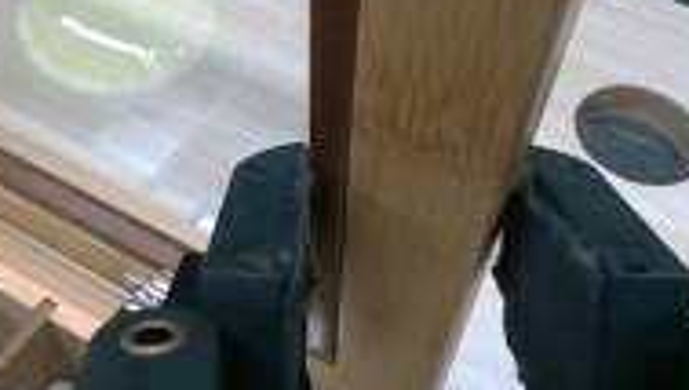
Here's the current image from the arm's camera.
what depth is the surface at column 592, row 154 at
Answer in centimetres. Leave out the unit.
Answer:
29.9
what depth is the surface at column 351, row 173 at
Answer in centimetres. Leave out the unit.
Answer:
8.9
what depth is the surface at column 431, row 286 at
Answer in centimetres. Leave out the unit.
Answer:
10.0
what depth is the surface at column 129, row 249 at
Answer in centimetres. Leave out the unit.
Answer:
16.6
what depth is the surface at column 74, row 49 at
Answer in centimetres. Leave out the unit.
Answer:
31.5
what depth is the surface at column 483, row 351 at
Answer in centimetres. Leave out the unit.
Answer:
24.8
